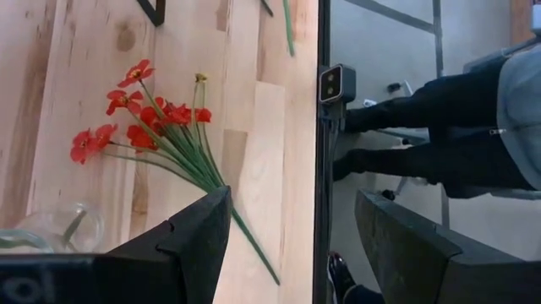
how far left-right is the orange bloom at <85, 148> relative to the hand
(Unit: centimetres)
left: 18.7 cm

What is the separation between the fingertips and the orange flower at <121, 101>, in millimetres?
~207 mm

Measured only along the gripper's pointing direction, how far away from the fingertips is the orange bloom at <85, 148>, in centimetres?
~14.5 cm

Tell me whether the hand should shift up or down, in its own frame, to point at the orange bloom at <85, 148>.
down

